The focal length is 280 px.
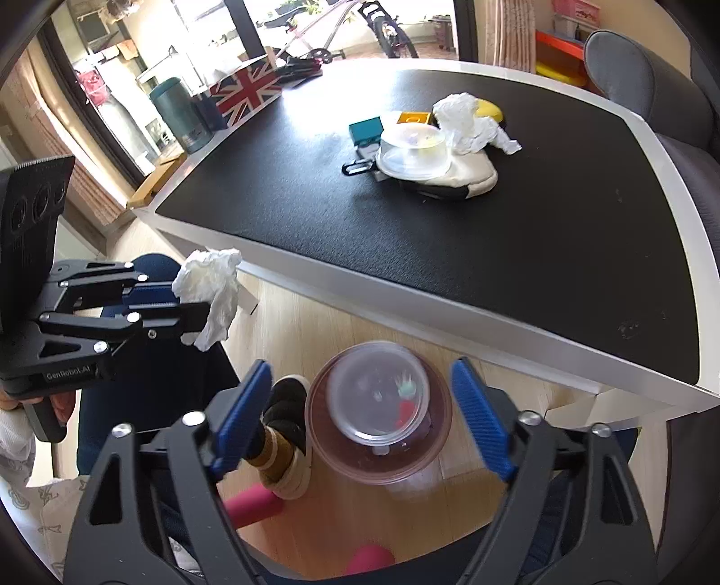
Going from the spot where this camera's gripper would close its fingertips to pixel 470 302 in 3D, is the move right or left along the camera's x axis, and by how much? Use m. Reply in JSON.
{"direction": "right", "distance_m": 0.064}

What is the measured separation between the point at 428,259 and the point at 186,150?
0.488m

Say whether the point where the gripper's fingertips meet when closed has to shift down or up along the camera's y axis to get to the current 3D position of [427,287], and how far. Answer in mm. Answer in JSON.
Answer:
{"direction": "up", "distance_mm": 39}

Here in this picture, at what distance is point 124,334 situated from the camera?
0.314 ft

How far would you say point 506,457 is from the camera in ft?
0.198

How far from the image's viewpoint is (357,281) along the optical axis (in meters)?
0.187

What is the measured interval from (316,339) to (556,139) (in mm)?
628

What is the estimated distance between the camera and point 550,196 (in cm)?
17.8

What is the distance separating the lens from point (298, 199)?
0.769 feet

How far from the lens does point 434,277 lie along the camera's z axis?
6.55 inches

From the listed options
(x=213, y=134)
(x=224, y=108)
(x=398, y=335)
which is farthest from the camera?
(x=398, y=335)

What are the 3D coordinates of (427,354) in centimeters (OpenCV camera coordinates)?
(14.9, 13.9, 59.0)

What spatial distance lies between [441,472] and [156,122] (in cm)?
321.8

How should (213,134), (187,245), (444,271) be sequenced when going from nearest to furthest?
(444,271) < (213,134) < (187,245)

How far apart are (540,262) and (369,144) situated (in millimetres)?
184

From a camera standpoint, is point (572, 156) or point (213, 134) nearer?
point (572, 156)

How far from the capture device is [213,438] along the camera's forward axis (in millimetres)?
64

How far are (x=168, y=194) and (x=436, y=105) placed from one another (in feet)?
1.270

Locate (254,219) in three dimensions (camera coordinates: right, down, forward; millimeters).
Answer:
(-97, -67, 235)

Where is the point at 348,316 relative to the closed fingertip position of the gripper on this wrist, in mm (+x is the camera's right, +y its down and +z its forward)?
(-29, 24, 553)

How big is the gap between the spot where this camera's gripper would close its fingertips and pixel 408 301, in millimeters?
64

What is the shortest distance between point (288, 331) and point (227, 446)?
0.652 metres

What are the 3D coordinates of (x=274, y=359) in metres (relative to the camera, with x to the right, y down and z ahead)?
(-0.216, 0.170, 0.666)

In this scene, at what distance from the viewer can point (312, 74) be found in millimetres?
473

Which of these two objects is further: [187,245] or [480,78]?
[187,245]

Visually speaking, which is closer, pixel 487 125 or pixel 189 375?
pixel 487 125

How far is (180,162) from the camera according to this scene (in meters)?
0.382
